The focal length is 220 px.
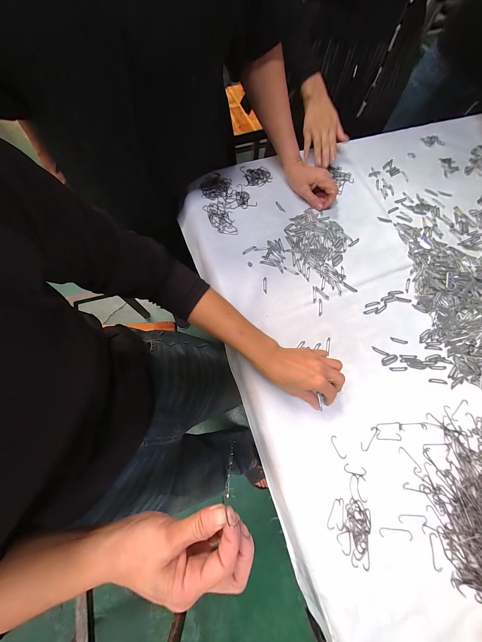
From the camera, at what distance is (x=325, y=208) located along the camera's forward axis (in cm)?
48.4

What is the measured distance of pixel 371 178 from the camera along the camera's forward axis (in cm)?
51.1

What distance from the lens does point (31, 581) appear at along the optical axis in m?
0.191

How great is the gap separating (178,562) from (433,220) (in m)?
0.693

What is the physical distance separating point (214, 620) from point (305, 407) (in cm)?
116.1

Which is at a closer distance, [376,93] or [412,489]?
[412,489]

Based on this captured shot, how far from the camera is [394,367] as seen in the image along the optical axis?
1.252 ft

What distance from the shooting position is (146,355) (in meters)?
0.396

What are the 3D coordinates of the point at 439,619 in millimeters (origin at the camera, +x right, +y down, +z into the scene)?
(250, 377, 276)

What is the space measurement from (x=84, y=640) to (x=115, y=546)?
83.1cm

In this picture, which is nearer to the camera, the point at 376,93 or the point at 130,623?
the point at 376,93

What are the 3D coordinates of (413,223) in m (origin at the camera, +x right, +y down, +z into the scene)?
(0.375, -0.212, 0.474)

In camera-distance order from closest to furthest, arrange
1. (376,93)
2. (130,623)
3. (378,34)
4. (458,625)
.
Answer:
(458,625)
(378,34)
(376,93)
(130,623)

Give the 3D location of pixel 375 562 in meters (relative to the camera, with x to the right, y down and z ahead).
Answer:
(0.179, 0.322, 0.291)

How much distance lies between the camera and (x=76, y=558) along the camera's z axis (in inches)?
7.63

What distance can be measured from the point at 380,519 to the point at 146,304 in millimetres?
1251

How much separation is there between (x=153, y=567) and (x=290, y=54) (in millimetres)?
986

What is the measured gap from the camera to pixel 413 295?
0.424m

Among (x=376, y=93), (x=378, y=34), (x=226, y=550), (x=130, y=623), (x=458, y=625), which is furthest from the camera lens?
(x=130, y=623)

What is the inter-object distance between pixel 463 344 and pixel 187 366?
507 millimetres

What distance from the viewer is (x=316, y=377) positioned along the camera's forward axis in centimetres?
30.1

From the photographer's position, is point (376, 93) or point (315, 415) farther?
point (376, 93)

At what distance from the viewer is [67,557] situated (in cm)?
19.7
